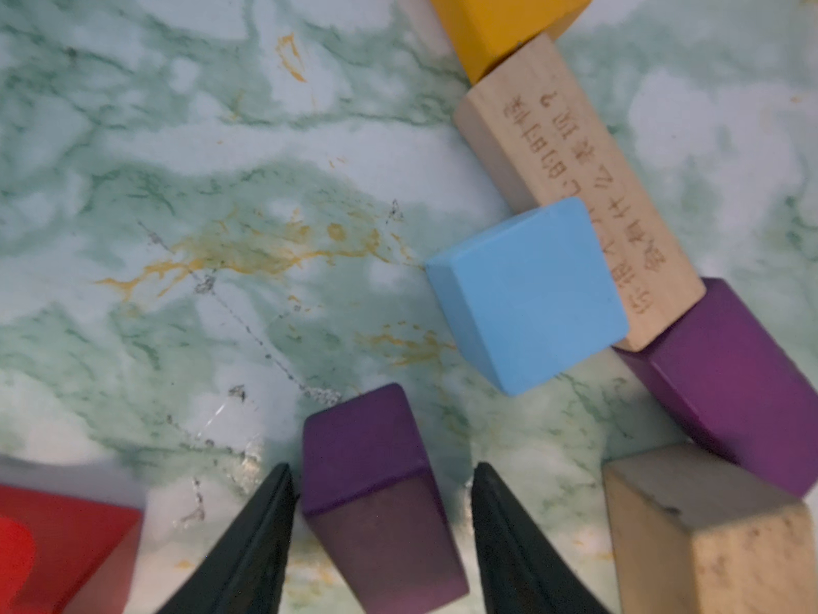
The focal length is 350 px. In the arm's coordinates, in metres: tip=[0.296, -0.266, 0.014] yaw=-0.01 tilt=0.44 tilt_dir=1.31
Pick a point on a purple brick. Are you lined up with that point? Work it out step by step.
Purple brick: pixel (363, 450)
Where the gripper would land: (377, 481)
Offset right in the picture ≈ -0.004 m
Offset up in the picture ≈ 0.013 m
Picture right, in the arm's axes = (cos(yaw), sin(yaw)) = (cos(-0.01), sin(-0.01)) = (1.000, -0.010)
Picture up, in the arm's axes = (-sin(yaw), cos(yaw)) = (0.010, 1.000)
Move = offset right · picture right + offset up · picture up = -0.004 · (1.000, -0.010) + 0.013 · (0.010, 1.000) = (-0.004, 0.013) m
Goal = tip + move = (0.296, -0.266) + (-0.004, 0.013) = (0.292, -0.253) m
Length of the move = √((-0.004)² + 0.013²) = 0.014 m
Lined up (within 0.02 m)? 0.014 < 0.02, so yes
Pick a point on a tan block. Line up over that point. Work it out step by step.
Tan block: pixel (701, 531)
Where the gripper would land: (377, 481)
Offset right in the picture ≈ 0.070 m
Offset up in the picture ≈ -0.001 m
Picture right, in the arm's axes = (cos(yaw), sin(yaw)) = (cos(-0.01), sin(-0.01)) = (1.000, -0.010)
Picture up, in the arm's axes = (-sin(yaw), cos(yaw)) = (0.010, 1.000)
Move = offset right · picture right + offset up · picture up = 0.070 · (1.000, -0.010) + (-0.001) · (0.010, 1.000) = (0.070, -0.002) m
Goal = tip + move = (0.296, -0.266) + (0.070, -0.002) = (0.366, -0.268) m
Length of the move = √(0.070² + (-0.002)²) = 0.070 m
Lined up already (within 0.02 m)? 0.070 ≥ 0.02, so no
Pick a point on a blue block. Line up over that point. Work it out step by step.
Blue block: pixel (528, 295)
Where the gripper would land: (377, 481)
Offset right in the picture ≈ 0.033 m
Offset up in the picture ≈ 0.048 m
Picture right, in the arm's axes = (cos(yaw), sin(yaw)) = (cos(-0.01), sin(-0.01)) = (1.000, -0.010)
Picture up, in the arm's axes = (-sin(yaw), cos(yaw)) = (0.010, 1.000)
Move = offset right · picture right + offset up · picture up = 0.033 · (1.000, -0.010) + 0.048 · (0.010, 1.000) = (0.033, 0.048) m
Goal = tip + move = (0.296, -0.266) + (0.033, 0.048) = (0.329, -0.218) m
Length of the move = √(0.033² + 0.048²) = 0.058 m
Lined up already (within 0.02 m)? 0.058 ≥ 0.02, so no
